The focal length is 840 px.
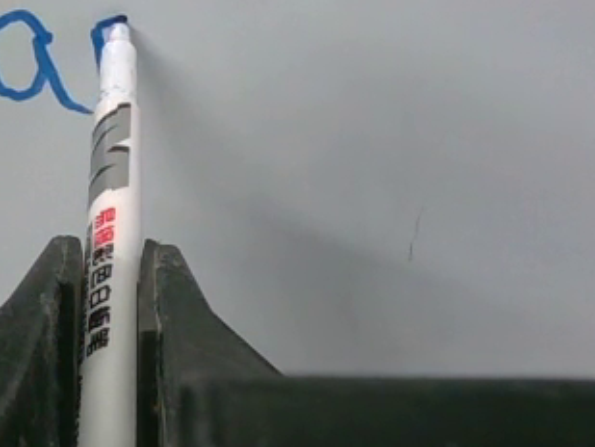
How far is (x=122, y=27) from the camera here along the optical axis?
7.56 inches

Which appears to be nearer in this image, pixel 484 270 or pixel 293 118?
pixel 293 118

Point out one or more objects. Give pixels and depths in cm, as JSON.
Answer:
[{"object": "white marker", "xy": [108, 185], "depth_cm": 15.3}]

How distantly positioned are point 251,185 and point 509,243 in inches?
3.48

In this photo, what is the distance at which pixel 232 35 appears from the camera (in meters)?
0.208

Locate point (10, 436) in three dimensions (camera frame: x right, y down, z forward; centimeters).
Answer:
(-2.5, 1.9, 7.2)

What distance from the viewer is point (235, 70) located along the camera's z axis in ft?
0.705

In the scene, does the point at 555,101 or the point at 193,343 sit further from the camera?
the point at 555,101

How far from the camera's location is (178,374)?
89 millimetres

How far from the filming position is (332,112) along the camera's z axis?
0.755 feet

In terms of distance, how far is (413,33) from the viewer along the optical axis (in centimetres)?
21.9

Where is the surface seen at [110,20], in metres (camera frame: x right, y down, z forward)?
(-0.046, -0.050, 0.198)

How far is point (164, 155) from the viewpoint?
227mm

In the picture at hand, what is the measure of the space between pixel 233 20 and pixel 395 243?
0.095 meters

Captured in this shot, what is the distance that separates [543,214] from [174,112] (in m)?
0.122

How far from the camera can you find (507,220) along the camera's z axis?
270 mm

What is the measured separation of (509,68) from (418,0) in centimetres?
3.5

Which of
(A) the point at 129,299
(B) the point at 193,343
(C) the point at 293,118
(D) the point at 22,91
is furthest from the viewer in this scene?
(C) the point at 293,118
